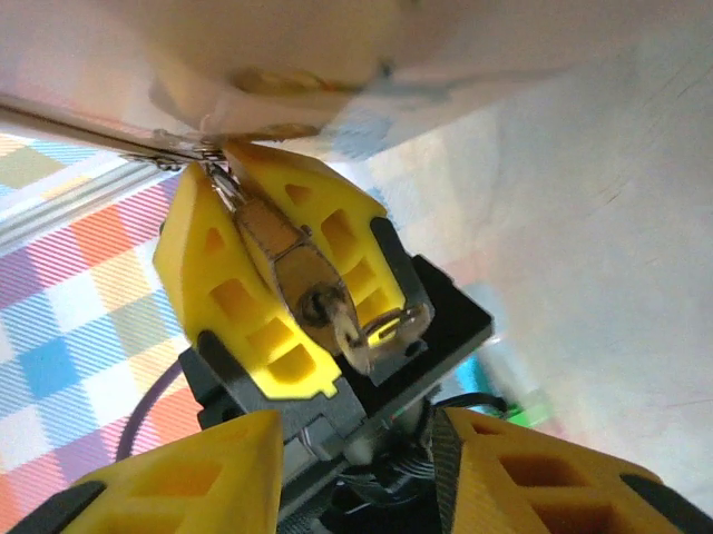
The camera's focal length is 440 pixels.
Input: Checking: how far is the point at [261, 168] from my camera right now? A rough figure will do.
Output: 0.09 m
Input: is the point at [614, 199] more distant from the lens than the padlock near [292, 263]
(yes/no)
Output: yes
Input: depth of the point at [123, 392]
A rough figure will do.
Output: 0.74 m
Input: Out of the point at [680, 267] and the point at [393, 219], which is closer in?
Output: the point at [680, 267]
